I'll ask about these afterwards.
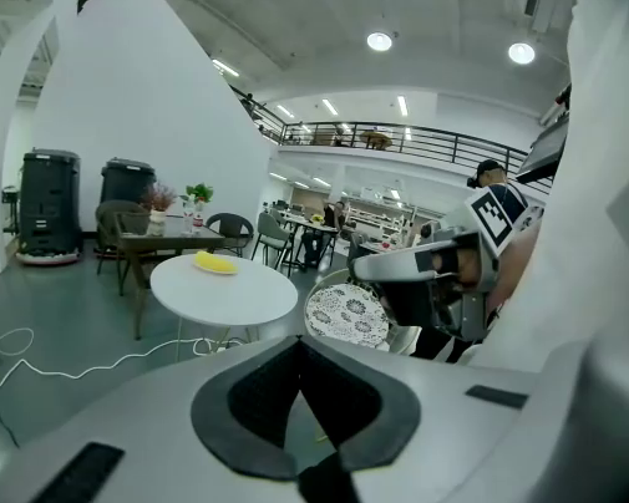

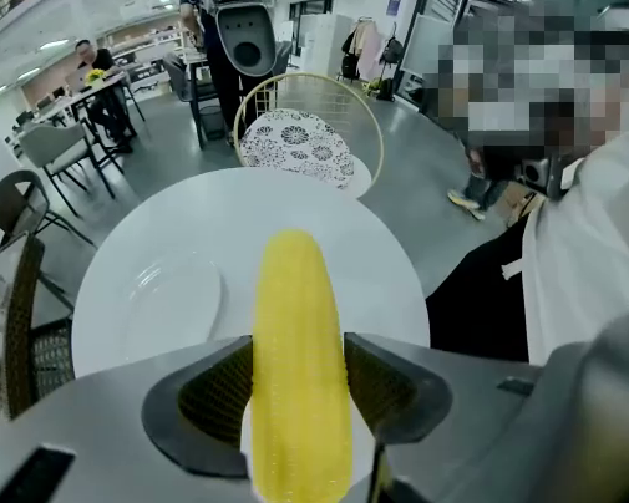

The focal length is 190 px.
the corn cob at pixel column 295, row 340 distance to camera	0.09 m
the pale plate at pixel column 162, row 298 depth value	0.18 m
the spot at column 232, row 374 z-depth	0.07 m
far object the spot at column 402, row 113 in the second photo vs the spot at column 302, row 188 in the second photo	the spot at column 402, row 113 in the second photo
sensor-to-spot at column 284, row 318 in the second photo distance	0.09 m
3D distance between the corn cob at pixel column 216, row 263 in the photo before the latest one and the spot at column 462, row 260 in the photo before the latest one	0.71 m
